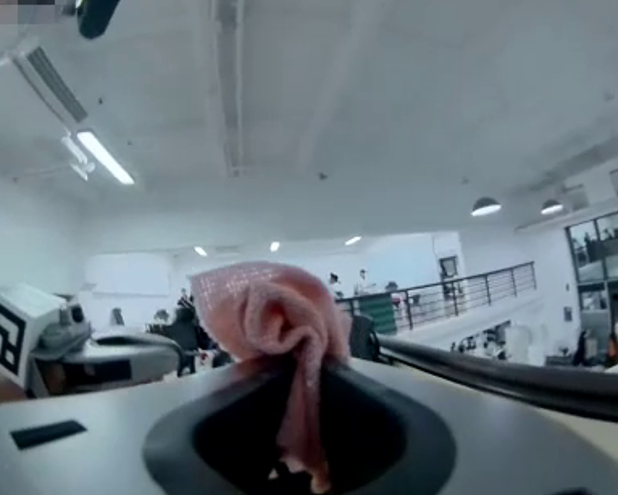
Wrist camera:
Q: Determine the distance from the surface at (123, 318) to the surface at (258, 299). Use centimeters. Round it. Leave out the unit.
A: 566
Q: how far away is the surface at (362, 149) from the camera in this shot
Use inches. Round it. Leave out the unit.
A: 153
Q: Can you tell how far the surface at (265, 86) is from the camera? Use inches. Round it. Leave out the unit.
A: 99
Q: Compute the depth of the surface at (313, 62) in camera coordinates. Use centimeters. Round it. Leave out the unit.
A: 228
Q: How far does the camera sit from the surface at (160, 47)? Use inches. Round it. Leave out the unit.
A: 67
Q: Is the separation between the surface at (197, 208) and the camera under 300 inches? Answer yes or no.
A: Yes.
